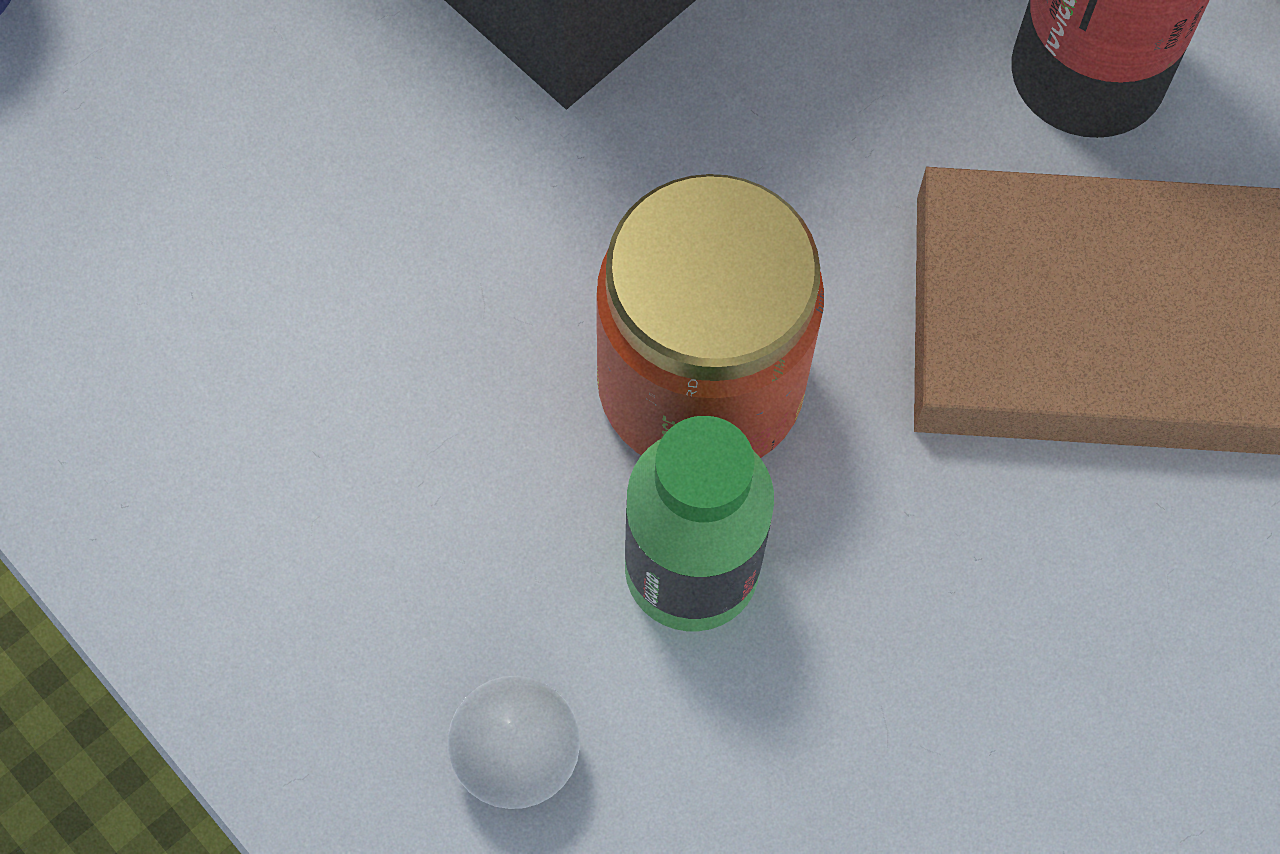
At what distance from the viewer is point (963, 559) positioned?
74.9 cm

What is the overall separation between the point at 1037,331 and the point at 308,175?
273 mm

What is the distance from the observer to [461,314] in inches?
30.77

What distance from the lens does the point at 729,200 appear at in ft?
2.28

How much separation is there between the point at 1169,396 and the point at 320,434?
11.68 inches

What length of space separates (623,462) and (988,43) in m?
0.22

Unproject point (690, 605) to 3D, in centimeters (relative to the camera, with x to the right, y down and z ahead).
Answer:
(1.7, 5.9, 71.0)

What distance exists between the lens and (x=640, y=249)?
27.05 inches

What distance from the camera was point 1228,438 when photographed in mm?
754

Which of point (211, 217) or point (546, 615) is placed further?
point (211, 217)

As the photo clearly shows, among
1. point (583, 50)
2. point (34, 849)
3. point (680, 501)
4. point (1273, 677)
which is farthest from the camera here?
point (34, 849)

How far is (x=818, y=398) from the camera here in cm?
77.1

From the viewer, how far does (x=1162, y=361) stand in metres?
0.75

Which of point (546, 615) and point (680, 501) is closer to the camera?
point (680, 501)

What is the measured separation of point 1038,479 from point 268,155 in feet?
1.01

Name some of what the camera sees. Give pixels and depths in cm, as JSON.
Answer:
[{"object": "bottle", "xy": [697, 524], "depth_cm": 66.2}]

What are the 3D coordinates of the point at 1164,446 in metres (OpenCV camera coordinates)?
(0.186, 0.007, 0.764)

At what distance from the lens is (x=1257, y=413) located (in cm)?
74.4
